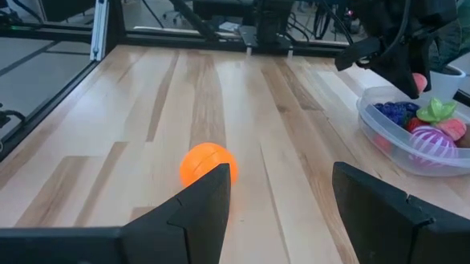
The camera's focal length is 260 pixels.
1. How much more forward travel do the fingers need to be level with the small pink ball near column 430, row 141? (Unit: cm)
~18.0 cm
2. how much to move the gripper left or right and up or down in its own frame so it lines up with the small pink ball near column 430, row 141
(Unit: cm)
right by 18.9 cm; down by 6.4 cm
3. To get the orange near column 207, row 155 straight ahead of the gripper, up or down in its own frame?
down
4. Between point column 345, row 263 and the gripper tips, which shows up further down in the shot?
point column 345, row 263
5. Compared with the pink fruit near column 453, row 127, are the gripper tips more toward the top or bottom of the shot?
bottom
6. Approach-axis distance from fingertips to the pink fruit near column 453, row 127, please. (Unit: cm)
~19.9 cm
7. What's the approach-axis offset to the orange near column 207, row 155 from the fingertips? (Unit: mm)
~111 mm
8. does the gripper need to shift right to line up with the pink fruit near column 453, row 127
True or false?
true
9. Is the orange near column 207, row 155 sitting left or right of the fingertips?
left
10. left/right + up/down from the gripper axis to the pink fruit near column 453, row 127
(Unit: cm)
right by 22.7 cm; down by 5.3 cm
